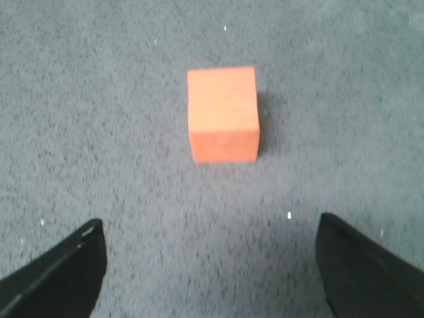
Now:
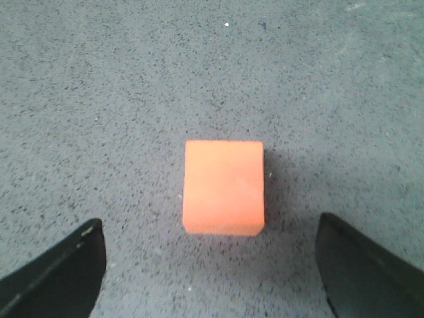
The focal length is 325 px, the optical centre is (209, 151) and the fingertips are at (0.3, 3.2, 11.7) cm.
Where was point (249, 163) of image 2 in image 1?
[243, 84]
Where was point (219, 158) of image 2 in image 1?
[217, 82]
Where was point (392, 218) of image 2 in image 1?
[378, 139]
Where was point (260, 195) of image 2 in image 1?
[254, 107]
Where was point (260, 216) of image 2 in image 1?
[256, 125]
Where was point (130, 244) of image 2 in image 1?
[145, 176]
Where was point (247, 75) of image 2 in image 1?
[240, 34]
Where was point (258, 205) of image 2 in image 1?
[253, 115]
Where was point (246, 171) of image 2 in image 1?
[241, 90]
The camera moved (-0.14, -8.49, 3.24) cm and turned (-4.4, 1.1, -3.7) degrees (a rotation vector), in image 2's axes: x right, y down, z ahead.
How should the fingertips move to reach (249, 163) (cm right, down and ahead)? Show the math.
Match in image 1: (243, 84)
Lens distortion: small
Without the rotation = (243, 84) rotated by (4.4, -1.1, 3.7) degrees = (242, 60)
Disparity in y = 60 - 163 = -103 px
Pixels from centre = 60 - 151 = -91 px
Depth = (focal length × move down - pixels from centre × move ahead) / disparity = (325 × (-8.49) - (-91) × 3.24) / (-103) = (-2759.25 - (-294.84)) / (-103) = -2464.41 / (-103) = 23.9 cm
Right of the camera = (x - centre x) × depth / focal length = (249 - 209) × 23.9 / 325 = 2.9 cm
Down from the camera = (y - centre y) × depth / focal length = (163 - 151) × 23.9 / 325 = 0.9 cm
Offset = (right, down, depth) - fingertips = (2.9, 0.9, 23.9) - (0.3, 3.2, 11.7) = (2.6, -2.3, 12.2) cm
Would the fingertips close on that exact spot? no
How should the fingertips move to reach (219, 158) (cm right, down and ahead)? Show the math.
Match in image 1: (217, 82)
Lens distortion: small
Without the rotation = (217, 82) rotated by (4.4, -1.1, 3.7) degrees = (216, 56)
Disparity in y = 56 - 158 = -102 px
Pixels from centre = 56 - 151 = -95 px
Depth = (focal length × move down - pixels from centre × move ahead) / disparity = (325 × (-8.49) - (-95) × 3.24) / (-102) = (-2759.25 - (-307.8)) / (-102) = -2451.45 / (-102) = 24.0 cm
Right of the camera = (x - centre x) × depth / focal length = (219 - 209) × 24.0 / 325 = 0.7 cm
Down from the camera = (y - centre y) × depth / focal length = (158 - 151) × 24.0 / 325 = 0.5 cm
Offset = (right, down, depth) - fingertips = (0.7, 0.5, 24.0) - (0.3, 3.2, 11.7) = (0.4, -2.7, 12.3) cm
Would the fingertips close on that exact spot? no
